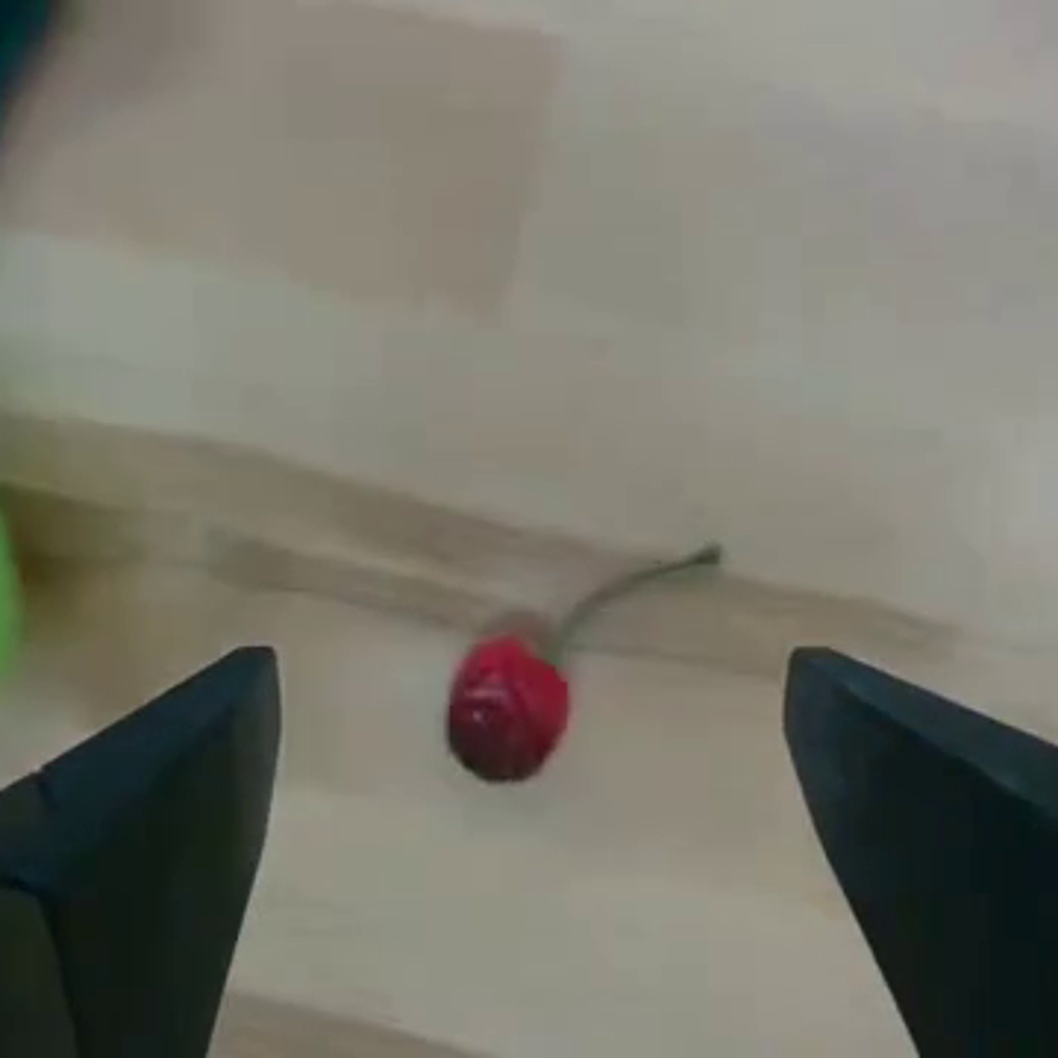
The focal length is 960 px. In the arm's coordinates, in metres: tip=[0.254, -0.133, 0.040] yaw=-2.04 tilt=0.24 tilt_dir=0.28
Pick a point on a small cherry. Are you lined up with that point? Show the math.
Small cherry: pixel (509, 706)
Going straight down, the gripper lands at: (586, 582)
Offset right in the picture ≈ -0.010 m
Offset up in the picture ≈ -0.015 m
Picture right, in the arm's axes = (cos(yaw), sin(yaw)) = (cos(-2.04), sin(-2.04)) = (-0.452, -0.892)
Picture up, in the arm's axes = (-sin(yaw), cos(yaw)) = (0.892, -0.452)
Move = offset right × picture right + offset up × picture up = -0.010 × (-0.452, -0.892) + (-0.015) × (0.892, -0.452) = (-0.009, 0.016) m
New position = tip + move = (0.254, -0.133) + (-0.009, 0.016) = (0.245, -0.117) m
Length of the move = √((-0.009)² + 0.016²) = 0.018 m
Lined up (within 0.02 m)? 0.018 < 0.02, so yes
